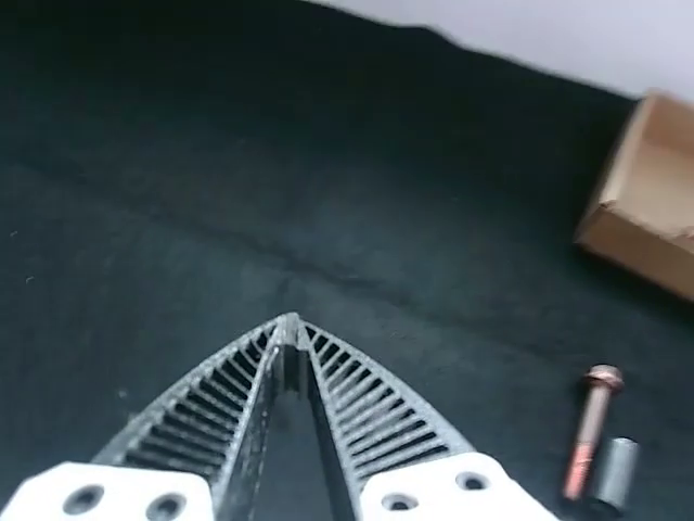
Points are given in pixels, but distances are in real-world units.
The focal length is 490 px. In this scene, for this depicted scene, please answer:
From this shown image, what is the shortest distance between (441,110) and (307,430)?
25.4 centimetres

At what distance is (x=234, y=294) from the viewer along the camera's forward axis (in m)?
0.277

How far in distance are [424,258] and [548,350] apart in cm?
8.6

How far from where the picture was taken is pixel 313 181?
0.324 m

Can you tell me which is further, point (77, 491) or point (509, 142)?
point (509, 142)

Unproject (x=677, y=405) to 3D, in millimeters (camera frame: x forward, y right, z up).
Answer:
(270, 187, -83)

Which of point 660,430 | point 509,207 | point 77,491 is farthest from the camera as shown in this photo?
point 509,207

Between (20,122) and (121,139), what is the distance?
0.068 meters

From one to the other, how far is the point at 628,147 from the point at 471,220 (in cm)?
10.8

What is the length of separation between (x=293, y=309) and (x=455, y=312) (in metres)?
0.094

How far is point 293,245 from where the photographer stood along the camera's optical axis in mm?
298

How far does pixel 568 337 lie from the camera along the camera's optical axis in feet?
0.933

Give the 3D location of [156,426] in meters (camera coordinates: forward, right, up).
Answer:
(0.086, -0.031, -0.030)

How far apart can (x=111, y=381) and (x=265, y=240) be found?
0.112 metres

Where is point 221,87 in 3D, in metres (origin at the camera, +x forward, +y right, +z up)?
(0.362, -0.084, 0.121)

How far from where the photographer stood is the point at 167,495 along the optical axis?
71mm

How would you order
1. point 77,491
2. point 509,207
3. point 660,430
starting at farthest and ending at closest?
point 509,207 → point 660,430 → point 77,491

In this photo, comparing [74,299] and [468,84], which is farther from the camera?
[468,84]

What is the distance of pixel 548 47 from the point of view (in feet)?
1.383

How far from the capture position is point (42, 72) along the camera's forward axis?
350mm

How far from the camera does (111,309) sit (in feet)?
0.867

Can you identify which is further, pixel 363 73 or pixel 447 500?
pixel 363 73

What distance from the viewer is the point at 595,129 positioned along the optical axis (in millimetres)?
389
